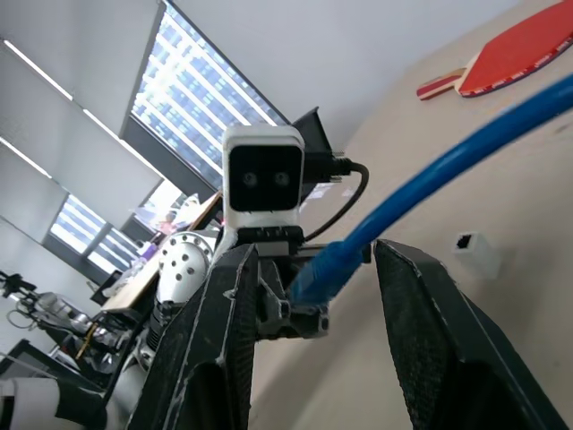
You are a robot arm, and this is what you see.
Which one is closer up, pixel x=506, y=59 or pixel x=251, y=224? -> pixel x=251, y=224
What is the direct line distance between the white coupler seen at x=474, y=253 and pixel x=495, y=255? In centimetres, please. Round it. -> roughly 2 centimeters
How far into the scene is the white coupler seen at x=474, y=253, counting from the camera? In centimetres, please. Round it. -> It's about 25 centimeters away.
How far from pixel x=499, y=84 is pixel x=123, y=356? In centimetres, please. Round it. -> roughly 53 centimeters
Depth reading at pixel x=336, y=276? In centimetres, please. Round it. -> 11 centimeters or so.
